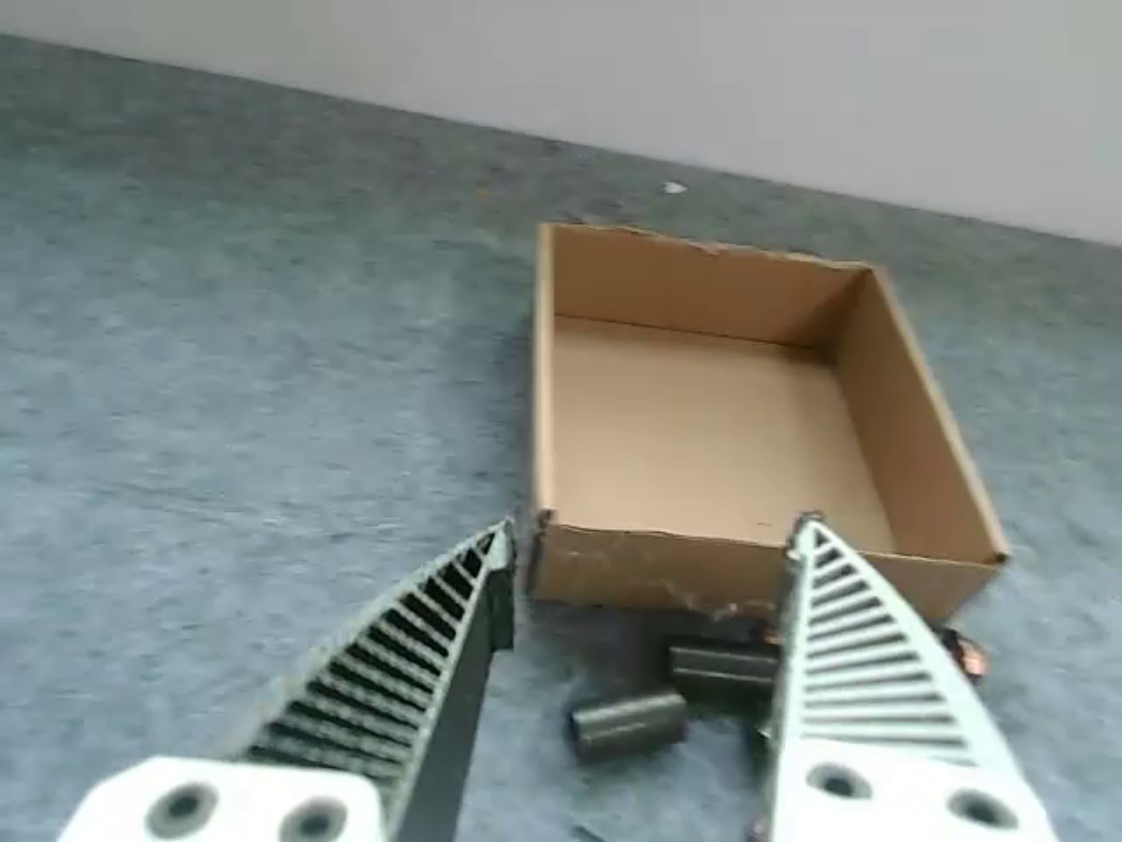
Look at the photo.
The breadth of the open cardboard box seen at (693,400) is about 152 mm.
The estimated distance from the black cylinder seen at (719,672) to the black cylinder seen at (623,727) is 38 mm.
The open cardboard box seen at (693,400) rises 52 mm from the floor.
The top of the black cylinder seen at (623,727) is 16 mm above the floor.
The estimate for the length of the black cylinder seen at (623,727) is 35 mm.
